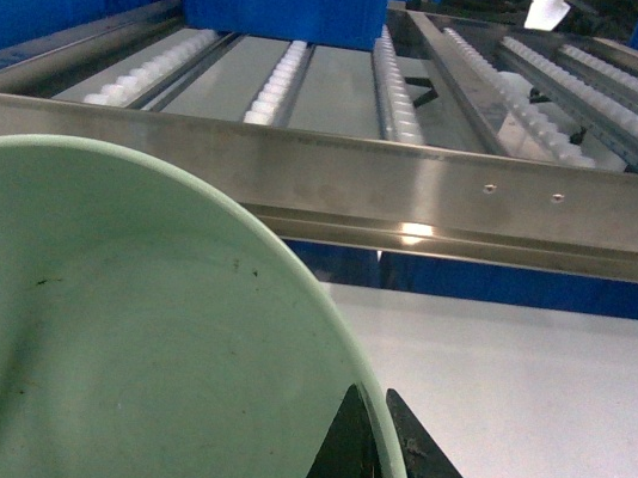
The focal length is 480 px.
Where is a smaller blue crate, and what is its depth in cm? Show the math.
Pixel: (349, 22)
Edge pixels: (190, 23), (382, 23)
Size in pixels = 382 − 190 = 192 px
Actual size ≈ 32.9 cm
Depth = focal length × actual size / size in pixels = 480 × 32.9 / 192 = 82.2 cm
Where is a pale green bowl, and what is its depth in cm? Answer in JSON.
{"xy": [147, 367], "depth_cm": 11.6}
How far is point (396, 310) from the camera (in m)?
0.499
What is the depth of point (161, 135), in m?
0.370
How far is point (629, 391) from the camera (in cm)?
45.8
